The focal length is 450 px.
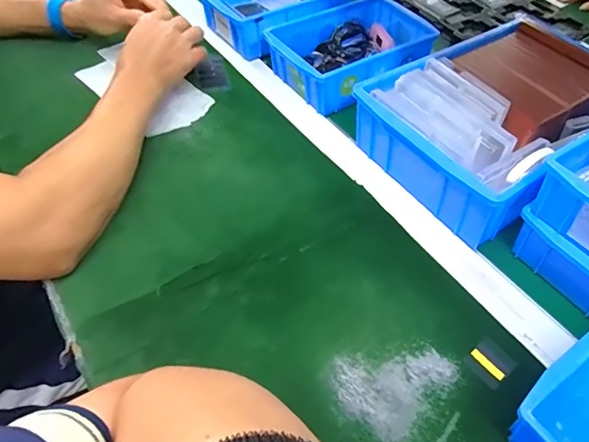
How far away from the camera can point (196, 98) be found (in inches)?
24.06

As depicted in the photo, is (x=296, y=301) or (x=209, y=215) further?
(x=209, y=215)

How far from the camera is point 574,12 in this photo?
72.3 centimetres

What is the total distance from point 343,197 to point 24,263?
288 mm

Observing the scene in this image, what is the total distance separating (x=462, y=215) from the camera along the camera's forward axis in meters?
0.41

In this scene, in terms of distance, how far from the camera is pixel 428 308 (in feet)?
1.28

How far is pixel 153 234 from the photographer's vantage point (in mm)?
448

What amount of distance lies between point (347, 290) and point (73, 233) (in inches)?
9.53

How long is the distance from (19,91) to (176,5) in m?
0.63

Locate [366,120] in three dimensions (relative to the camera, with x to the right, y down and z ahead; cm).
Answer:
(7.9, -10.9, 48.5)

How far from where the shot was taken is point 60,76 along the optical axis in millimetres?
641

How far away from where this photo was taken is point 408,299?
39.6cm

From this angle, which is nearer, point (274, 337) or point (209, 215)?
point (274, 337)

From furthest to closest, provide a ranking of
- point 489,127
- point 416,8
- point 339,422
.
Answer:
1. point 416,8
2. point 489,127
3. point 339,422

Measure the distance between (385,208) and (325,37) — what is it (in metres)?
0.30

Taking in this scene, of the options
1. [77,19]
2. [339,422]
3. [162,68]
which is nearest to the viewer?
[339,422]

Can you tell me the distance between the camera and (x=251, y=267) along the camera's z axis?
0.43 meters

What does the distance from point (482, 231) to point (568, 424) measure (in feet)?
0.56

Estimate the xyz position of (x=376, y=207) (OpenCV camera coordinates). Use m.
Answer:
(0.087, -0.014, 0.466)

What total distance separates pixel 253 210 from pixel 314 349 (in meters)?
0.16

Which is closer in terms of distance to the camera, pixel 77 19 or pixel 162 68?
pixel 162 68

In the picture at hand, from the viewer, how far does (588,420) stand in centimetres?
31.3

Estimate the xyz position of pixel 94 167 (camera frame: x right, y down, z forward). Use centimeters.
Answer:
(-18.1, -4.9, 45.0)
